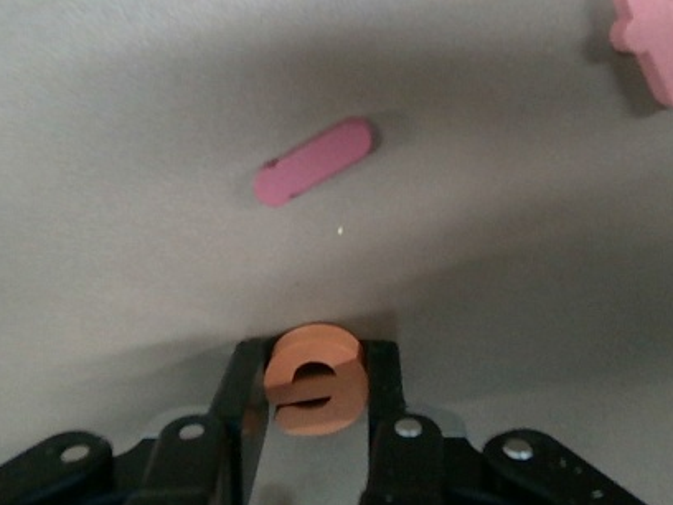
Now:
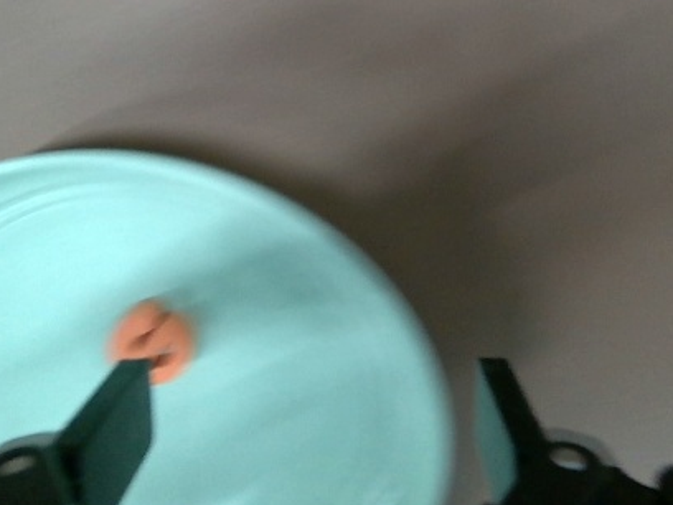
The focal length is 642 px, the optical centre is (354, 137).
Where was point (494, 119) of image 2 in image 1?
out of view
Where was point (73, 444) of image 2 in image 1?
on the gripper
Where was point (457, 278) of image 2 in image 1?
out of view
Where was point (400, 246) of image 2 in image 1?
out of view
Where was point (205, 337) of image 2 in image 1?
out of view
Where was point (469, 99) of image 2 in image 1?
out of view
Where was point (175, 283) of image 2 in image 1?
out of view
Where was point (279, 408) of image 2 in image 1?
out of view
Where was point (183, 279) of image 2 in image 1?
out of view
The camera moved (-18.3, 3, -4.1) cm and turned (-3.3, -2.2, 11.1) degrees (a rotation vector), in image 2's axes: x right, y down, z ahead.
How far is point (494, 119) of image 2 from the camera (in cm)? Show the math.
In image 1: out of view, so can't triangulate
Estimated depth ≈ 19.2 cm
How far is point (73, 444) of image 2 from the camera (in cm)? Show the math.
In image 1: it moves with the camera, so can't triangulate
Estimated depth ≈ 11.6 cm
